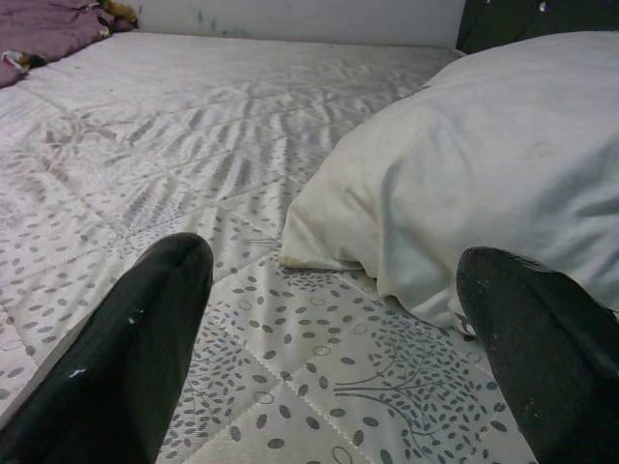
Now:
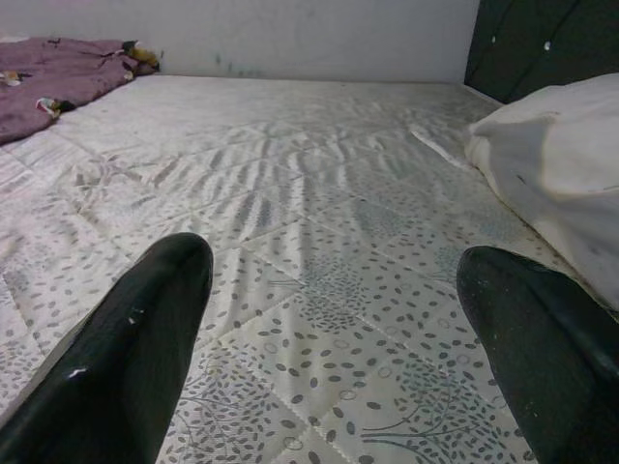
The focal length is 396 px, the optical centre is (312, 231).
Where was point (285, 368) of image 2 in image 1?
[259, 325]
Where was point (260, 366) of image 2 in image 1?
[233, 323]
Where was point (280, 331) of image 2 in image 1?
[255, 288]
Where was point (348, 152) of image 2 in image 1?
[334, 113]
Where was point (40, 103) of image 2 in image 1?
[6, 57]
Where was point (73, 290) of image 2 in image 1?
[40, 247]
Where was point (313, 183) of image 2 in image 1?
[296, 143]
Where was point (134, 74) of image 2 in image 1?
[111, 30]
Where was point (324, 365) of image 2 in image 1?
[299, 322]
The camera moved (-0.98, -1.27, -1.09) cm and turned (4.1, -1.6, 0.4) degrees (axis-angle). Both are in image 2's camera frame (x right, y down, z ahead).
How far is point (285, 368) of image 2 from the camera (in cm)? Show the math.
Match in image 1: (259, 325)
Lens distortion: small
Without the rotation = (259, 325) rotated by (-4.1, 1.6, -0.4) degrees = (270, 355)
Shift in x = 270 − 285 = -15 px
Pixels from centre = 270 − 312 = -42 px
Depth = (focal length × move right − pixels from centre × move ahead) / shift = (396 × (-0.98) − (-42) × (-1.09)) / (-15) = (-388.08 − 45.78) / (-15) = -433.86 / (-15) = 28.9 cm
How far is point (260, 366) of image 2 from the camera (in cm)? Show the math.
Match in image 1: (233, 323)
Lens distortion: small
Without the rotation = (233, 323) rotated by (-4.1, 1.6, -0.4) degrees = (244, 353)
Shift in x = 244 − 260 = -16 px
Pixels from centre = 244 − 312 = -68 px
Depth = (focal length × move right − pixels from centre × move ahead) / shift = (396 × (-0.98) − (-68) × (-1.09)) / (-16) = (-388.08 − 74.12) / (-16) = -462.2 / (-16) = 28.9 cm
